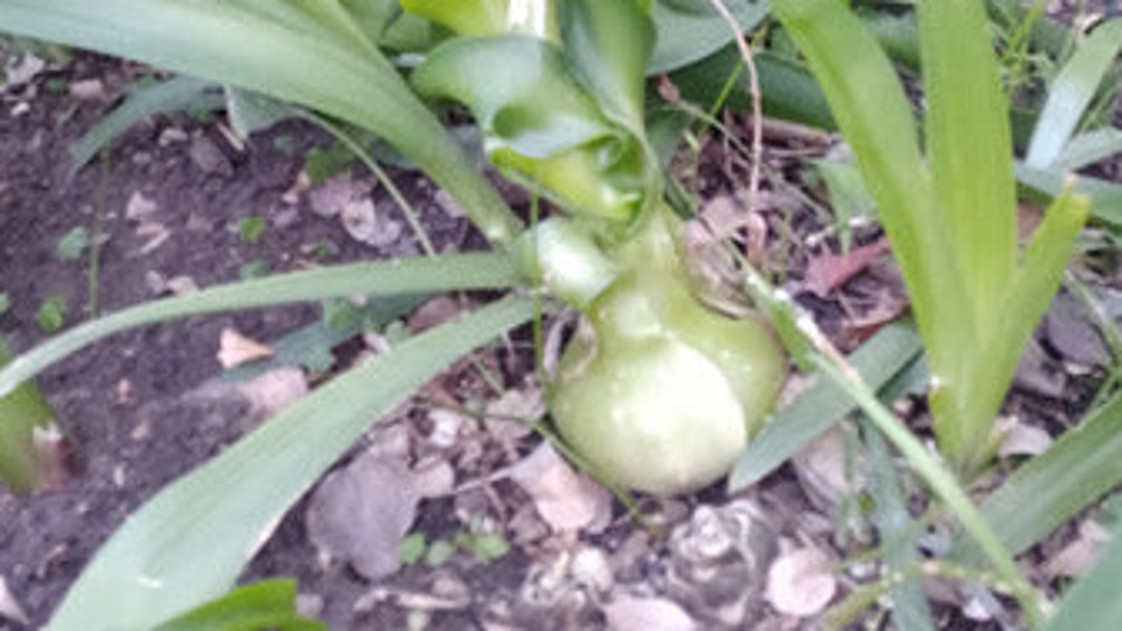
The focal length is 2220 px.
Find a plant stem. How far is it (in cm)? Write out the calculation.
Location: (906, 449)
Opposite edges: (753, 278), (1043, 615)
Size in pixels = √((1043 − 753)² + (615 − 278)²) = 445 px
Actual size ≈ 14.5 cm
Distance = focal length × actual size / size in pixels = 2220 × 14.5 / 445 = 72.3 cm
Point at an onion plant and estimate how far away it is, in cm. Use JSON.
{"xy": [940, 165], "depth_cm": 79.1}
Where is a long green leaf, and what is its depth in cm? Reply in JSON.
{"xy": [963, 95], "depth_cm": 78.9}
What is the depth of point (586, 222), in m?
0.879
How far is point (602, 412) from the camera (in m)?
0.865
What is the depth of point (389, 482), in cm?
89.3
